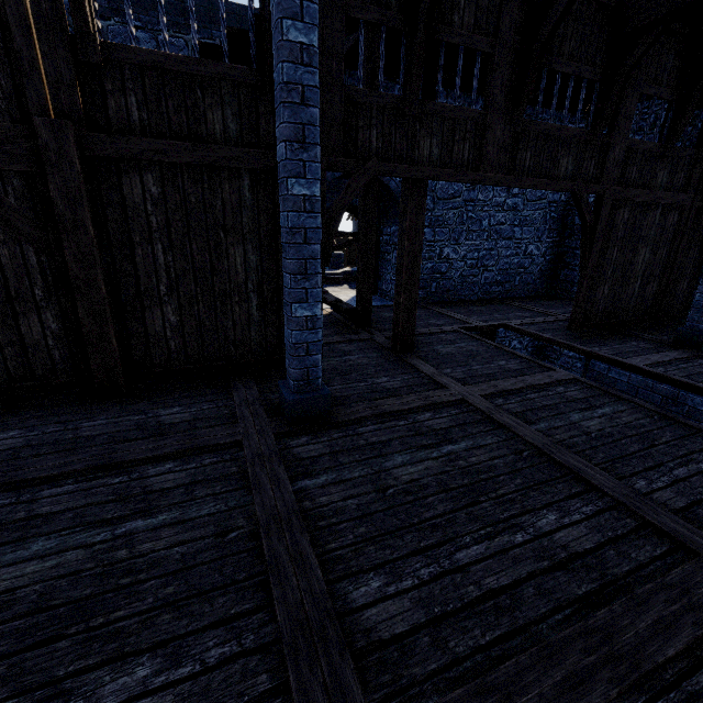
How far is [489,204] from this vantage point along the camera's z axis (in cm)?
1120

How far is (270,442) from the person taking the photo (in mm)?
3805

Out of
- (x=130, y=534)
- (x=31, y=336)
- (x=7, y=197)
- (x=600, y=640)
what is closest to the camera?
(x=600, y=640)

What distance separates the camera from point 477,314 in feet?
33.1

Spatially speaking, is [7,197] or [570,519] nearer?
[570,519]

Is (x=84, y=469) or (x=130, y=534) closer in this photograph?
(x=130, y=534)

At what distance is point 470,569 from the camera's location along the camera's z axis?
2463 millimetres

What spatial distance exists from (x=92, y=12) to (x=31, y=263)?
2.74 metres

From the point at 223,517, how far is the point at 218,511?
4.2 inches

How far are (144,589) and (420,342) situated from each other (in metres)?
6.15

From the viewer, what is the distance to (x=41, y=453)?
3.59 metres

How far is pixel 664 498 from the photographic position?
125 inches

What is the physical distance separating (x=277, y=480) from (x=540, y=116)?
1313 cm

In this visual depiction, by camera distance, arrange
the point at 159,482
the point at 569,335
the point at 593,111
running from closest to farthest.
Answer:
1. the point at 159,482
2. the point at 593,111
3. the point at 569,335

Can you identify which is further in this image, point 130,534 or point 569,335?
point 569,335

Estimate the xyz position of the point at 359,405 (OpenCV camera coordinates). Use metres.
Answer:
(0.11, 0.72, 4.63)

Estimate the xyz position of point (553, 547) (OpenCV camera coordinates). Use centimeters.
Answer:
(152, 148, 265)

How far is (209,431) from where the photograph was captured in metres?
3.98

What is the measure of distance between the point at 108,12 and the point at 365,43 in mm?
5857

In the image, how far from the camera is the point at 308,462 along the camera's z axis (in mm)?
3535

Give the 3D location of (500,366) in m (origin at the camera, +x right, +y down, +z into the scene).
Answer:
(2.63, 0.26, 6.22)

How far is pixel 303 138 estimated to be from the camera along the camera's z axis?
10.9ft

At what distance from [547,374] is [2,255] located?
7.60 meters
